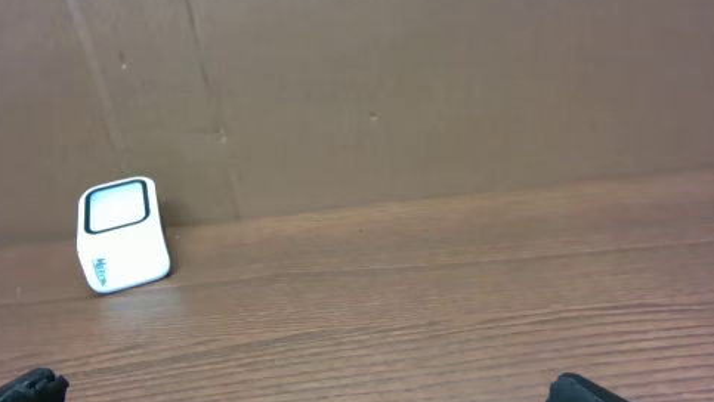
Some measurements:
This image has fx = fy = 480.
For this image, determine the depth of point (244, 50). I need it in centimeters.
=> 56.7 centimeters
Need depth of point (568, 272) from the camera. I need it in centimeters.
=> 45.0 centimeters
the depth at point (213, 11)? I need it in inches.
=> 21.6 inches
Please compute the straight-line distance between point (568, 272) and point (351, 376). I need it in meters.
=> 0.228 meters
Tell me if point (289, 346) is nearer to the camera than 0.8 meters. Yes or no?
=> yes
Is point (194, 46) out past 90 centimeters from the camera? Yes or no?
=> no
